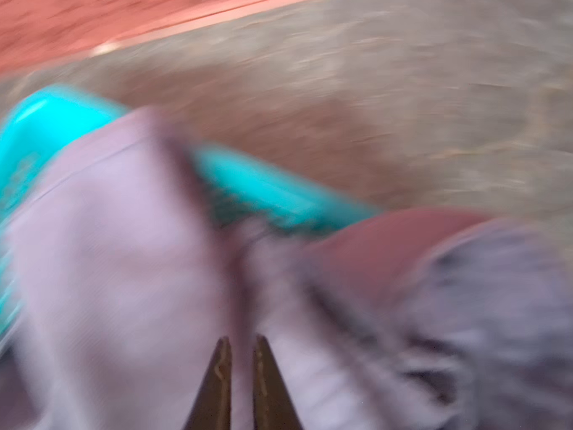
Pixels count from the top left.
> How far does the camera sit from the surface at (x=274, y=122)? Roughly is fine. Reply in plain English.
The surface at (x=274, y=122) lies at roughly 0.28 metres from the camera.
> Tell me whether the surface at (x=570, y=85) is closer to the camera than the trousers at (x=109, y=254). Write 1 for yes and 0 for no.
0
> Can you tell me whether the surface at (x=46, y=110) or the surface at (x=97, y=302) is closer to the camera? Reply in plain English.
Of the surface at (x=46, y=110) and the surface at (x=97, y=302), the camera is closer to the surface at (x=97, y=302).
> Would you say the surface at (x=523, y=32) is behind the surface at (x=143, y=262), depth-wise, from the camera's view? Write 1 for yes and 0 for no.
1
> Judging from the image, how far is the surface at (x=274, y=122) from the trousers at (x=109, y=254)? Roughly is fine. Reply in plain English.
As the crow flies, the surface at (x=274, y=122) to the trousers at (x=109, y=254) is 0.19 metres.
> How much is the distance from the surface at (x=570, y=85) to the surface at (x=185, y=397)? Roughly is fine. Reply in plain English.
Straight-line distance, the surface at (x=570, y=85) to the surface at (x=185, y=397): 0.35 metres.
